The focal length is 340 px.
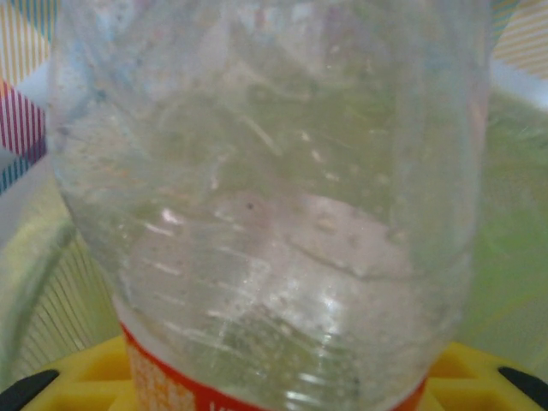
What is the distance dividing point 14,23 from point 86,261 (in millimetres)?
497

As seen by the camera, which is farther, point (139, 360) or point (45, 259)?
point (45, 259)

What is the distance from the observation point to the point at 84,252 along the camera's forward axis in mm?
163

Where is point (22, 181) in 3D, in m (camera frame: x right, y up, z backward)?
(-0.405, 0.042, -0.545)

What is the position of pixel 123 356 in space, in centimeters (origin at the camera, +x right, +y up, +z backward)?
(-3.0, -3.1, -6.9)

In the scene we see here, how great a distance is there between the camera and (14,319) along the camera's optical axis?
143 millimetres

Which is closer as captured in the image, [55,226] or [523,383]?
[523,383]

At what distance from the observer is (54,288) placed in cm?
15.5

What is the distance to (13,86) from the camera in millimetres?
514

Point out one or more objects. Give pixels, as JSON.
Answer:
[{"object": "clear crushed bottle", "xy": [265, 214]}]

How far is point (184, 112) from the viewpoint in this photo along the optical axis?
0.596ft

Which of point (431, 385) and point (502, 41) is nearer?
point (431, 385)

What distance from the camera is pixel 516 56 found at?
35.3 centimetres

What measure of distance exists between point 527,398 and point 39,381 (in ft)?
0.27

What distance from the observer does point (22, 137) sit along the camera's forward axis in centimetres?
56.9

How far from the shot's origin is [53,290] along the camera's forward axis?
15.5 cm

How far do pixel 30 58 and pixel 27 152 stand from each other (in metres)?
0.17

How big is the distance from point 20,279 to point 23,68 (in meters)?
0.51
